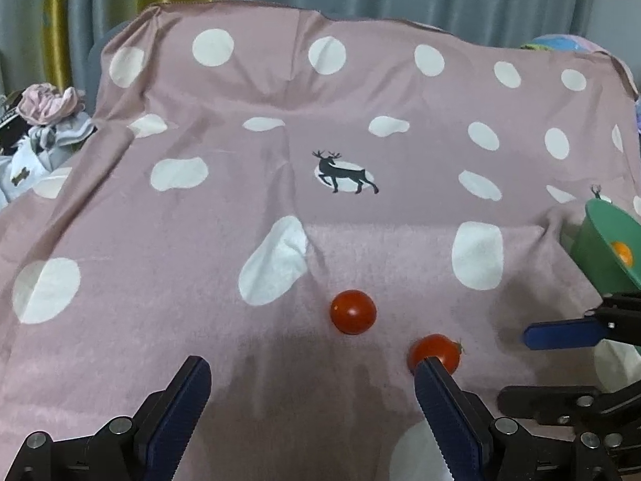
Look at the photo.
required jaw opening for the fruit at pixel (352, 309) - 2.9 centimetres
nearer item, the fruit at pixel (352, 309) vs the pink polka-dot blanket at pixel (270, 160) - the fruit
